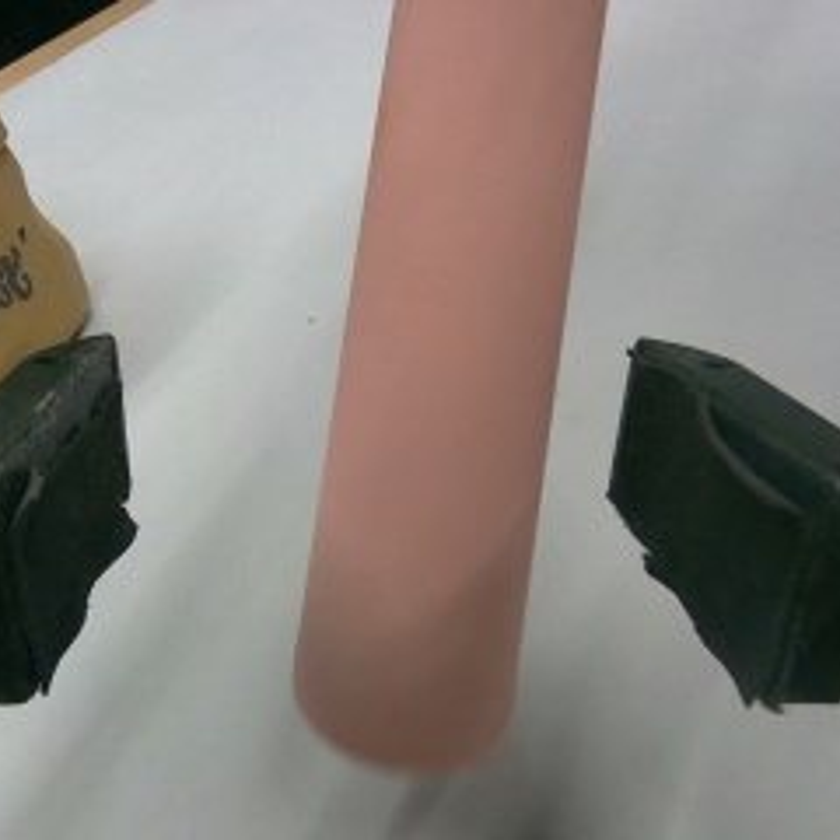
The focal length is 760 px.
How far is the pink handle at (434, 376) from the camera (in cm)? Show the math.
Physical size ~ 2.9 cm
Edges: (342, 364), (553, 392)
Apparent size = sqrt((553 - 342)**2 + (392 - 364)**2) = 213 px
Distance from the camera = focal length * physical size / apparent size = 760 * 2.9 / 213 = 10.3 cm
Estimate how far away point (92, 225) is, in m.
0.286
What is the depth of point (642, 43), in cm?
30.1
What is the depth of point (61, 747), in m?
0.142
